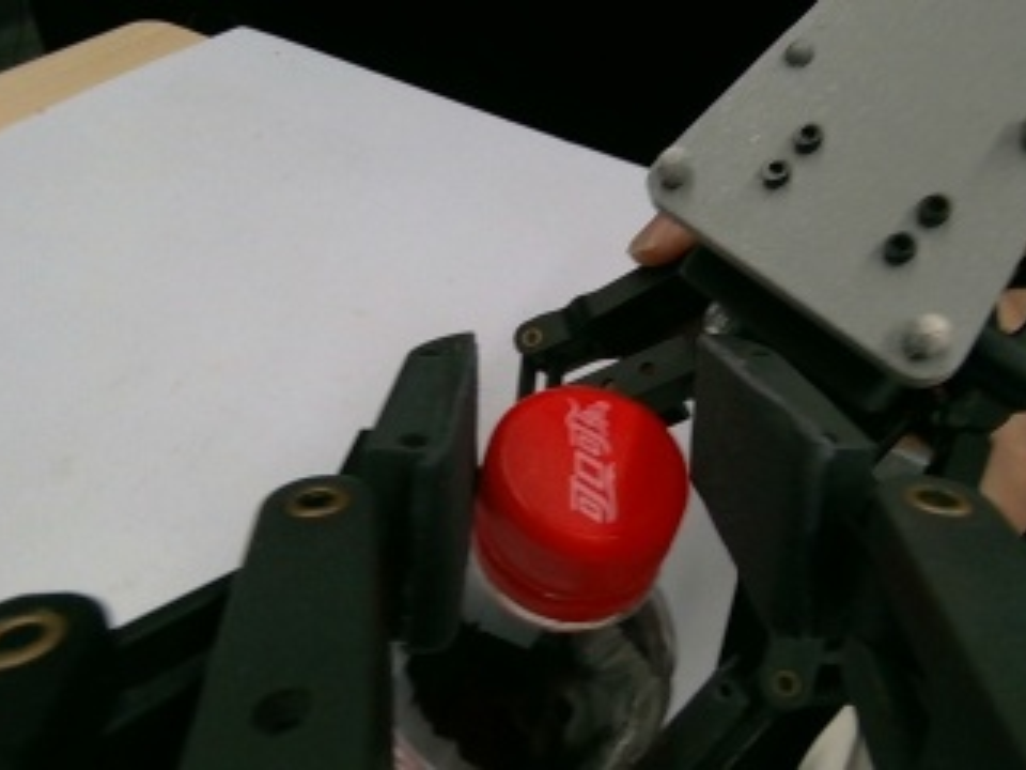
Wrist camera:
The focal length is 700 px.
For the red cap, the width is 0.028 m.
